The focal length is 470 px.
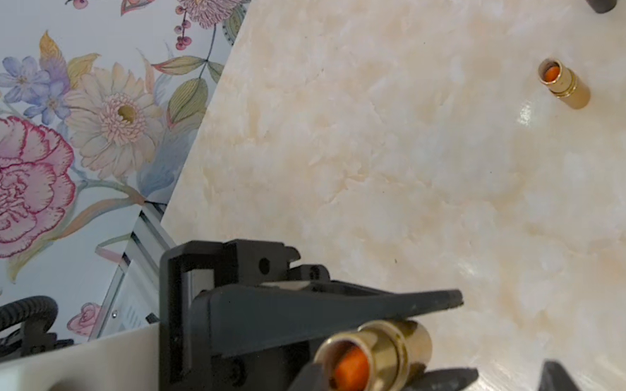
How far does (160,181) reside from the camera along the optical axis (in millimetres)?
730

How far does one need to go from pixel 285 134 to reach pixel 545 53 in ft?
0.955

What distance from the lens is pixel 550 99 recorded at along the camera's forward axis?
312 millimetres

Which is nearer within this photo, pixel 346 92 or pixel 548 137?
pixel 548 137

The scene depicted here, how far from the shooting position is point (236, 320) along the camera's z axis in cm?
16.8

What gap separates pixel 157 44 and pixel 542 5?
48.5 cm

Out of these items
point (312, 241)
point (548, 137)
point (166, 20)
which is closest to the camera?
point (548, 137)

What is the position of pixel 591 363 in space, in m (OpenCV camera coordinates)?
(0.173, 0.099, 0.279)

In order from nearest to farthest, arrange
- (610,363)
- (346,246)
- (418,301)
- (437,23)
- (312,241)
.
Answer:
(418,301) < (610,363) < (437,23) < (346,246) < (312,241)

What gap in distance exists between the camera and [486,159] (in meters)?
0.347

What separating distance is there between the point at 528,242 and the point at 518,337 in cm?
6.0

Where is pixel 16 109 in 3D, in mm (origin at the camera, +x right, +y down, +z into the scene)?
(-307, -94, 599)

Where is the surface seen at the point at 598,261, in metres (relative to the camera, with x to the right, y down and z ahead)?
(0.183, 0.041, 0.279)

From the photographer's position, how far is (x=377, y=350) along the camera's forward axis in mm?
137

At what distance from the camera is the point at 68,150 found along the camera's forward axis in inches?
25.52

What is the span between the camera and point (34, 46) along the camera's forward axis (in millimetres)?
580

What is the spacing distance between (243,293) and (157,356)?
3.5 centimetres

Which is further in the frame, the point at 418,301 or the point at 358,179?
the point at 358,179

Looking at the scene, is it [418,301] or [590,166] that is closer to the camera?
[418,301]

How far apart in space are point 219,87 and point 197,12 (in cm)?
10.0

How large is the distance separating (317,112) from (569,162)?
267 mm

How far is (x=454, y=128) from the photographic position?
0.371 m

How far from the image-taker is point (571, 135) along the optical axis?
299 mm
